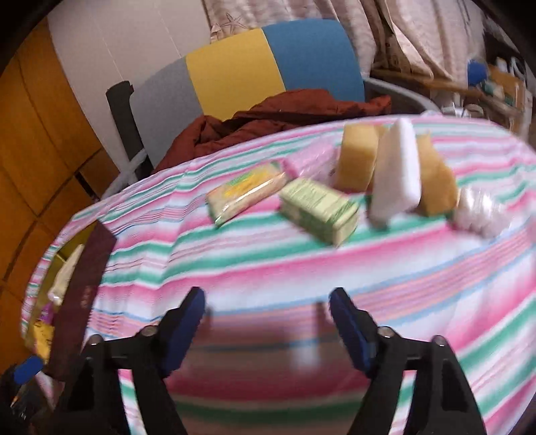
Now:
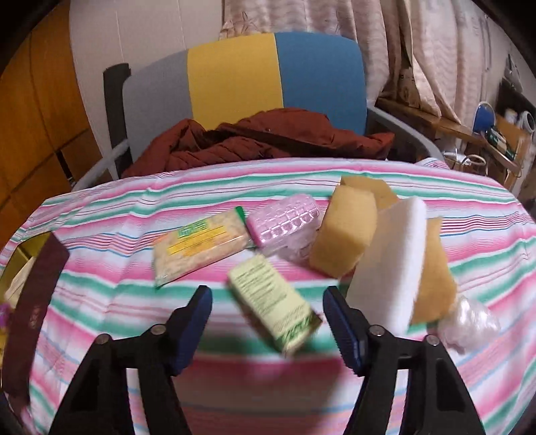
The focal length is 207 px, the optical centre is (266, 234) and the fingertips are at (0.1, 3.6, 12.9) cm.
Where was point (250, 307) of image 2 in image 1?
[302, 207]
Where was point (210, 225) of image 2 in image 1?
[254, 173]
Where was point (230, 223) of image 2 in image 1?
[270, 169]
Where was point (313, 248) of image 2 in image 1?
[339, 169]
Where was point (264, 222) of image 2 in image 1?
[298, 160]
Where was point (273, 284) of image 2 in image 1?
[316, 189]
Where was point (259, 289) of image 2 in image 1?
[307, 193]
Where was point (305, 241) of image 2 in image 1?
[331, 167]
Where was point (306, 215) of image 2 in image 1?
[328, 152]
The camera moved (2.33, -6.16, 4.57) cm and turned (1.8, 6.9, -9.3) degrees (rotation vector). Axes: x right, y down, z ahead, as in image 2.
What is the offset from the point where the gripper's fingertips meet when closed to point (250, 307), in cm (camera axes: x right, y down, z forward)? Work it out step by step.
Same point in image 1: (302, 207)
Lens distortion: small
Corrected for the turn = (302, 207) rotated by (-1.8, -6.9, 9.3) degrees = (280, 218)
Parallax in y = 218 - 307 = -89 px
Pixels from centre = 218 - 234 = -16 px
Depth = (focal length * move down - pixels from centre * move ahead) / parallax = (207 * (-6.16) - (-16) * 4.57) / (-89) = (-1275.12 - (-73.12)) / (-89) = -1202 / (-89) = 13.5 cm
Right of the camera ≈ -1.1 cm
Down from the camera ≈ 5.1 cm
From the fingertips = (right, down, depth) - fingertips = (-1.1, 5.1, 13.5) - (0.1, 3.6, 12.9) = (-1.2, 1.5, 0.6) cm
Between the fingers? maybe
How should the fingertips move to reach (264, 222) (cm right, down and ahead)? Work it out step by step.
Same point in image 1: (298, 160)
Lens distortion: too large to triangulate
Depth ≈ 18.3 cm
Right of the camera = (x - centre x) * depth / focal length = (264 - 266) * 18.3 / 207 = -0.2 cm
Down from the camera = (y - centre y) * depth / focal length = (222 - 234) * 18.3 / 207 = -1.1 cm
From the fingertips = (right, down, depth) - fingertips = (-0.2, -1.1, 18.3) - (0.1, 3.6, 12.9) = (-0.3, -4.7, 5.4) cm
Between the fingers? no
